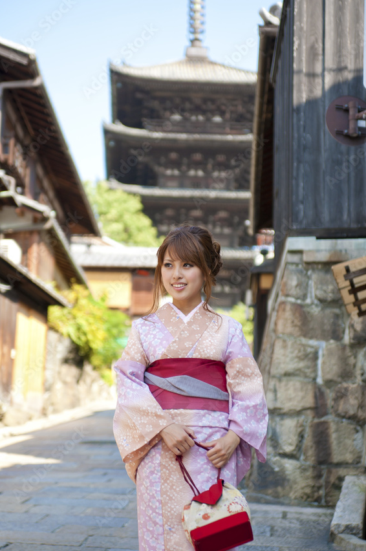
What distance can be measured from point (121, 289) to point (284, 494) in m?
22.4

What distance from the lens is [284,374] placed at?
572 centimetres

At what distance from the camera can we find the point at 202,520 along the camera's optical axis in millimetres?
2217

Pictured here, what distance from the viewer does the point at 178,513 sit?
2.39m

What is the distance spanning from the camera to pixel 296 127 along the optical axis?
6.07m

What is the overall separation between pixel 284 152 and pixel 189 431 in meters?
5.10

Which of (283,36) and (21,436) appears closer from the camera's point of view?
(283,36)

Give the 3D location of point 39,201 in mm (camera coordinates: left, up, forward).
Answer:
(4322, 2234, 17722)

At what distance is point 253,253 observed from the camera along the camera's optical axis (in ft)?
96.3

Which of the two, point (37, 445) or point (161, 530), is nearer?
point (161, 530)

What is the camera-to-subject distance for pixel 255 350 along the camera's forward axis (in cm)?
1314

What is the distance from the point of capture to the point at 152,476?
8.16 feet

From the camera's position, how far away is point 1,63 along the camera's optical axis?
13092mm

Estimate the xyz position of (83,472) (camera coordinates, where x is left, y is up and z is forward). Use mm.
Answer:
(1207, -2380, 7085)

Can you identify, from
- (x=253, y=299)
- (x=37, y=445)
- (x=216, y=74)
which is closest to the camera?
(x=37, y=445)

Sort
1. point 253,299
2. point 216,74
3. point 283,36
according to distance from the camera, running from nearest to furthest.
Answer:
point 283,36 < point 253,299 < point 216,74

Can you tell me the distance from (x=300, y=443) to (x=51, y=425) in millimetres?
9537

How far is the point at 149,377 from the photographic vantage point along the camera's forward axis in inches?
101

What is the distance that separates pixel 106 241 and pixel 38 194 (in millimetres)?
12122

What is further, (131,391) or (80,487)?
(80,487)

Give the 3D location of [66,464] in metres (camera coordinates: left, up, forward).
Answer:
(1.53, -2.46, 7.67)

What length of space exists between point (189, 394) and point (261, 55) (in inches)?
283

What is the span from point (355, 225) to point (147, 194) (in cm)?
2518
